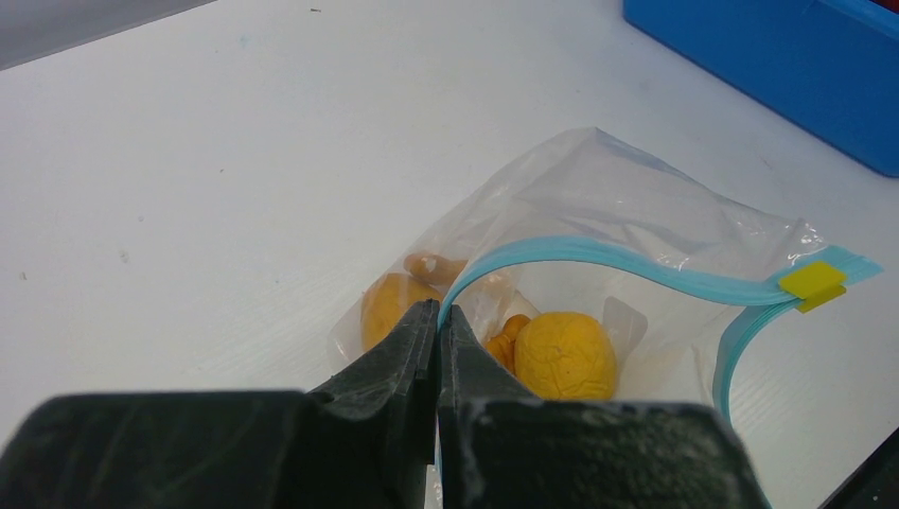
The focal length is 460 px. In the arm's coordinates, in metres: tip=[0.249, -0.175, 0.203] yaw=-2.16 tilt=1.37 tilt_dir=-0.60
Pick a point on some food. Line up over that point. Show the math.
Food: pixel (566, 368)
Going straight down, the gripper lands at: (440, 411)
Gap right in the image ≈ 0.069 m
Gap up in the image ≈ 0.009 m
Image right, in the arm's axes = (cos(yaw), sin(yaw)) = (cos(-2.16), sin(-2.16)) = (-0.556, -0.831)
Image up, in the arm's axes = (-sin(yaw), cos(yaw)) = (0.831, -0.556)
Move = gap right · image right + gap up · image up = 0.069 · (-0.556, -0.831) + 0.009 · (0.831, -0.556) = (-0.031, -0.062) m
Goal = tip + move = (0.249, -0.175) + (-0.031, -0.062) = (0.218, -0.237) m
Length of the move = √((-0.031)² + (-0.062)²) = 0.069 m
Lined up to begin with (within 0.02 m)? 0.069 ≥ 0.02, so no
